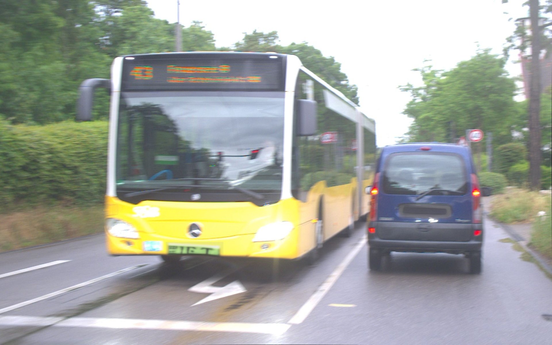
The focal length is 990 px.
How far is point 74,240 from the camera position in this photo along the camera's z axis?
20.1 metres

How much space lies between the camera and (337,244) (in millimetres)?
18062

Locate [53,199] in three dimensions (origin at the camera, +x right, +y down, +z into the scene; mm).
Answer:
(-4757, 647, 21189)

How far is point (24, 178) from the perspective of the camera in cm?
1937

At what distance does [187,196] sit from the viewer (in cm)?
1240

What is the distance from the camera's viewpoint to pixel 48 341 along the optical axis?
7990 millimetres

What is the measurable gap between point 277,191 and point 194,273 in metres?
1.51

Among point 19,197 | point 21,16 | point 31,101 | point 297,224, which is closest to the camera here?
point 297,224

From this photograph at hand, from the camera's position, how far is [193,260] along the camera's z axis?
12408 millimetres

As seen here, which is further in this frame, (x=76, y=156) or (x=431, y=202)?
(x=76, y=156)

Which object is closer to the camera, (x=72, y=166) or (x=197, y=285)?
(x=197, y=285)

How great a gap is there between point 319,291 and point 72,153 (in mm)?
11215

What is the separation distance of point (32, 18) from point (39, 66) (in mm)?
2959

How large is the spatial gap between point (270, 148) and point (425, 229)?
2.34 m

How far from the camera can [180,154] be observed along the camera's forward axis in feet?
47.2

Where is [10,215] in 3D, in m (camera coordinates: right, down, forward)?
(-4.92, 0.86, 18.37)

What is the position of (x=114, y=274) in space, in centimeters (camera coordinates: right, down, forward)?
(-215, 141, 1322)

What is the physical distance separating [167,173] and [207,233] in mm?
1963

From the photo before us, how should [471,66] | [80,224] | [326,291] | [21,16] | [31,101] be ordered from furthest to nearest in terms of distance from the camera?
[471,66]
[21,16]
[31,101]
[80,224]
[326,291]

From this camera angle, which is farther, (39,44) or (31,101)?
(39,44)

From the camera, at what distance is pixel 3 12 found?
40.7 m

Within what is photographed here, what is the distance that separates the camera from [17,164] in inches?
747

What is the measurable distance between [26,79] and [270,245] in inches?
906
